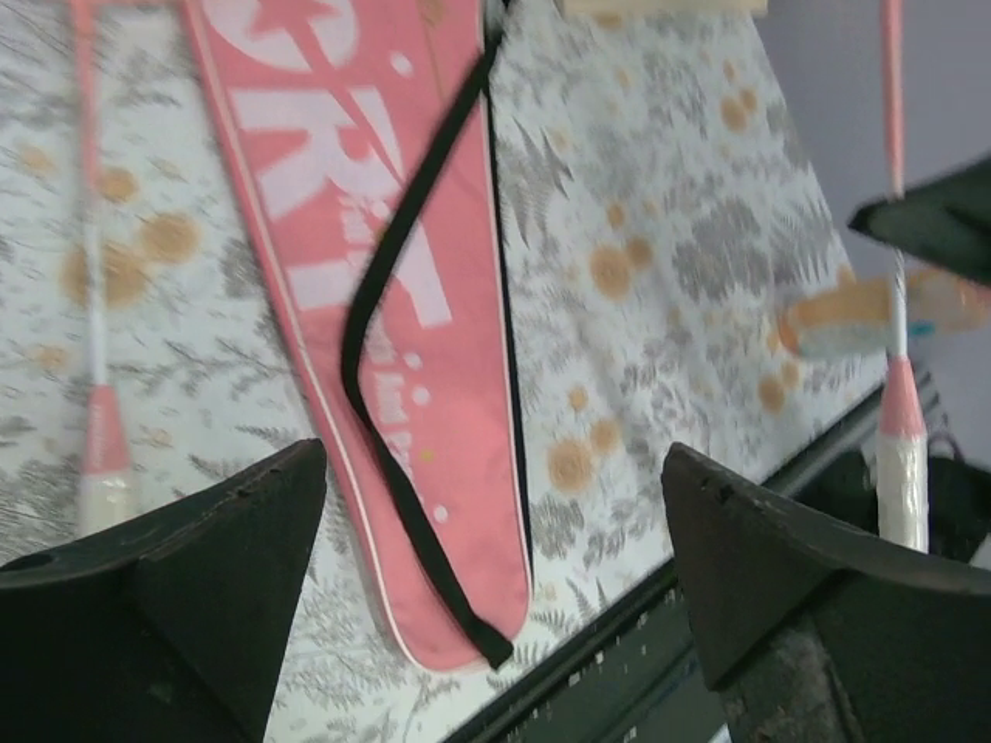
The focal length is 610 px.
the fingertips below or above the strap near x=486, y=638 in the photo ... above
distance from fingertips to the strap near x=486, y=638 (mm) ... 269
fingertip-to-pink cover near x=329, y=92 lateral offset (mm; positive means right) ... -113
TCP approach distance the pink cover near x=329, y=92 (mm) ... 321
